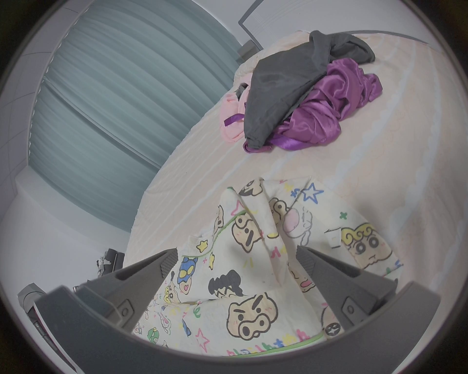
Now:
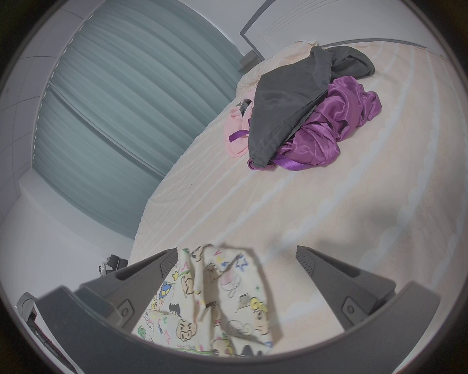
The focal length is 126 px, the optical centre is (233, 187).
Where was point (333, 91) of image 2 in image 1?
[332, 70]
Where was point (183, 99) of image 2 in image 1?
[179, 89]
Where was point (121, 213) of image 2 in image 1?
[118, 206]
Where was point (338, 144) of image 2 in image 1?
[339, 123]
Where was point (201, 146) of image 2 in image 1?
[197, 135]
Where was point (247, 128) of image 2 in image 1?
[243, 111]
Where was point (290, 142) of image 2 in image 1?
[288, 120]
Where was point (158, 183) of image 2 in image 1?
[154, 174]
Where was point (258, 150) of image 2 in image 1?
[253, 129]
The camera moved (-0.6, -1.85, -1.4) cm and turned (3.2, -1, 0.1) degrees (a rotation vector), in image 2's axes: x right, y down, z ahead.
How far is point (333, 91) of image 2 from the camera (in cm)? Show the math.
Match in image 1: (332, 70)
Lens distortion: too large to triangulate
Estimated depth ≈ 13.3 cm
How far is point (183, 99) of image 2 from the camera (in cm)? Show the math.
Match in image 1: (179, 89)
Lens distortion: too large to triangulate
Estimated depth ≈ 113.8 cm
